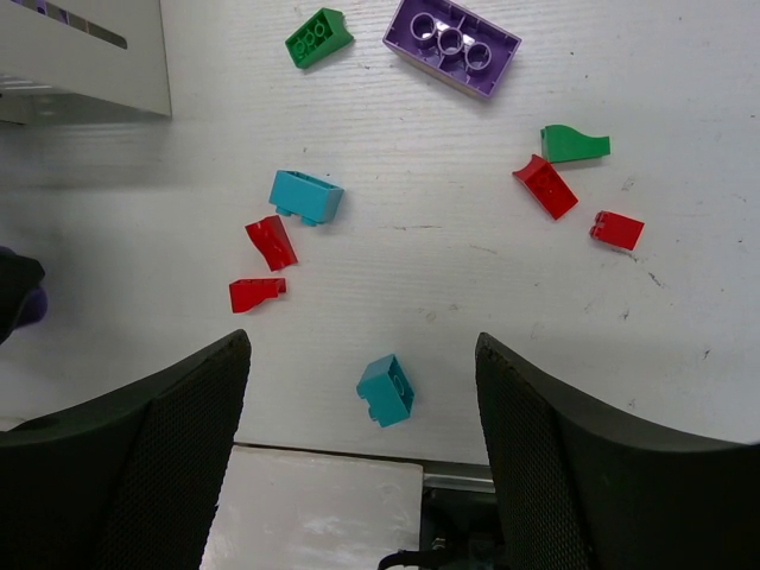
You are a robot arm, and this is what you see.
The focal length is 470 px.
Prompt: Horizontally, is the gripper to the left or right of the green lego at x=323, y=35 in the frame?
A) right
B) left
Response: A)

Prompt: left or right: which way does the green lego at x=323, y=35 go to reach the purple lego at x=439, y=36?
A) left
B) right
Response: B)

Prompt: Would the fingertips move past the purple lego at x=439, y=36 with the gripper advancing 37 centimeters?
A) Yes
B) No
Response: A)

Prompt: Picture the gripper moving 30 centimeters forward the way it points: would its fingertips end up past the green lego at x=323, y=35?
A) No
B) Yes
Response: B)

